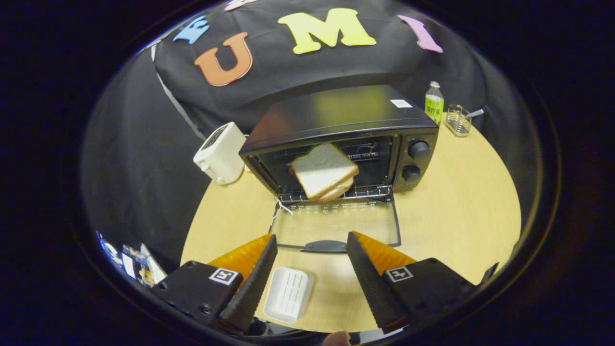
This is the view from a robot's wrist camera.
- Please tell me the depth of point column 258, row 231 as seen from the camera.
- 0.321m.
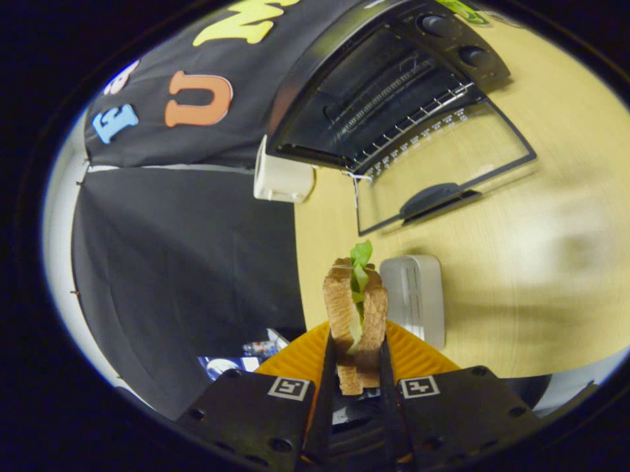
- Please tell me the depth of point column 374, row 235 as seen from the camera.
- 0.333m.
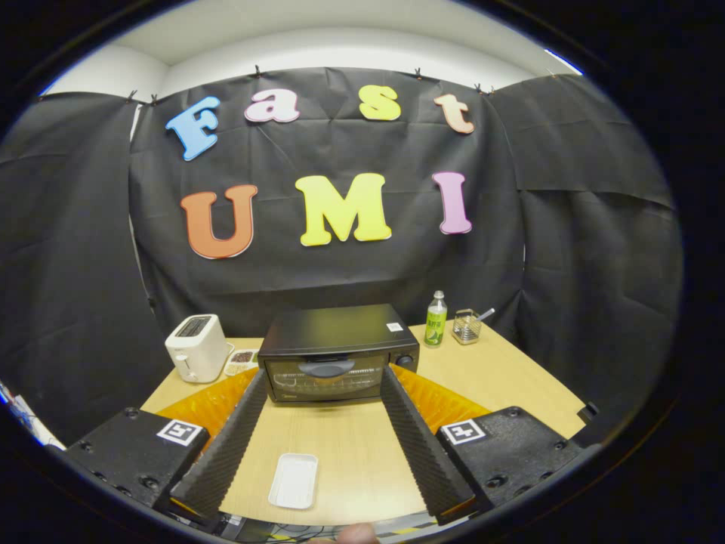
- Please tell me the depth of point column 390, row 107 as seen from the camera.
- 0.836m.
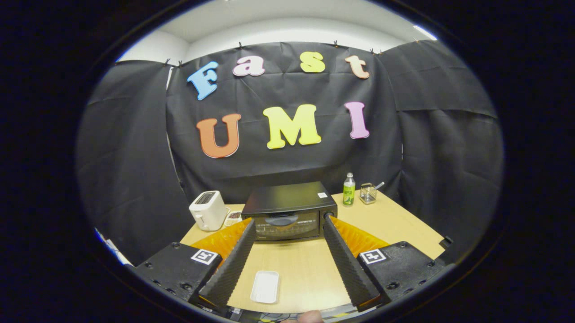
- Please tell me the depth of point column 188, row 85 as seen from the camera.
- 0.772m.
